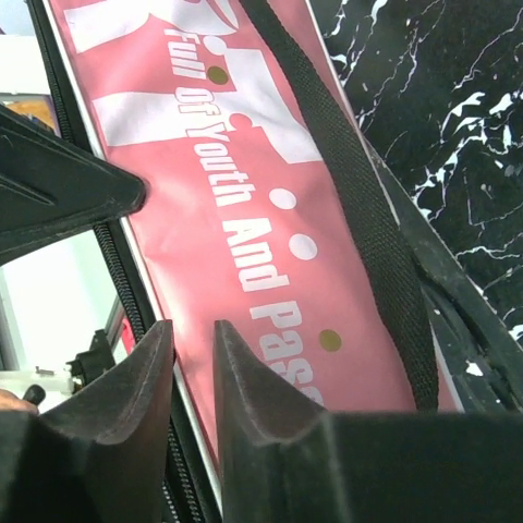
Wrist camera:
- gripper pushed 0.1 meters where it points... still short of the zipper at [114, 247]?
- No
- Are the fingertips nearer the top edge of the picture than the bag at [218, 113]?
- No.
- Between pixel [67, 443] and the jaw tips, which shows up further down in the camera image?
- In the camera image, pixel [67, 443] appears further down.
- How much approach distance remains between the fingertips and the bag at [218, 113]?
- 11.0 centimeters in the pointing direction.
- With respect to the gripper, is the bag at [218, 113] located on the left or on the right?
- Looks like right.
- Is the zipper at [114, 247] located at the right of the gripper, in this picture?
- No
